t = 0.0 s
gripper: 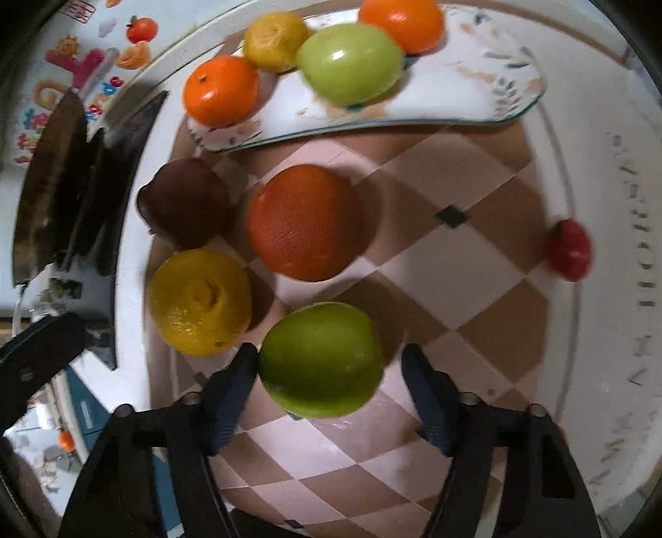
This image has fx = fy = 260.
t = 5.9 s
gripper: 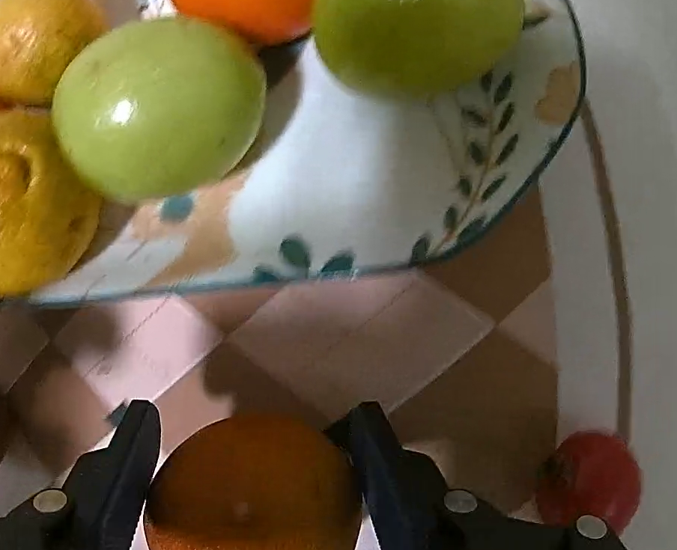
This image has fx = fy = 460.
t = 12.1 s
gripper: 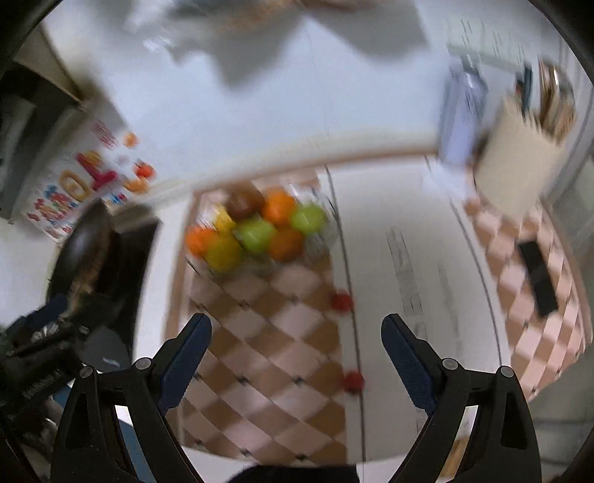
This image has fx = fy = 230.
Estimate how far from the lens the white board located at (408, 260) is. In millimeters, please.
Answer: It's roughly 329 millimeters from the lens.
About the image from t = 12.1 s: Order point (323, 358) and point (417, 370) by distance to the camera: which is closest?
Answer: Should be point (417, 370).
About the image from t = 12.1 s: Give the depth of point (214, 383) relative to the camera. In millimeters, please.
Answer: About 301 millimeters.
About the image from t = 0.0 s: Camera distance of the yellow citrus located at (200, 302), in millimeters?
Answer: Maybe 113 millimeters.
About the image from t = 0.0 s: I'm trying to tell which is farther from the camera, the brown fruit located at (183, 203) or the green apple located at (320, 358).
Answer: The brown fruit is further.
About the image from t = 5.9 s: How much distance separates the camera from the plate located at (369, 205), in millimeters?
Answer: Estimated at 129 millimeters.
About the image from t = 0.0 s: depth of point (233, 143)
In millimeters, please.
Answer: Approximately 155 millimeters.
